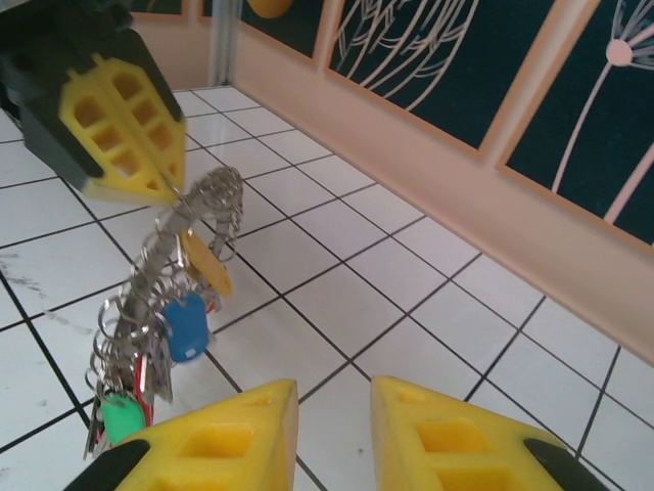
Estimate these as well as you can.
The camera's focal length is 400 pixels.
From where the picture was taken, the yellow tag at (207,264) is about twenty-one centimetres away.
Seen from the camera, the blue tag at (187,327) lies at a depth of twenty-one centimetres.
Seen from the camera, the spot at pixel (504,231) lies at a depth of fifty-nine centimetres.
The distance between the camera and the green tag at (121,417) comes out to nineteen centimetres.
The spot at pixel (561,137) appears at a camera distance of fifty centimetres.
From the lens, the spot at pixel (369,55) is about sixty-four centimetres away.
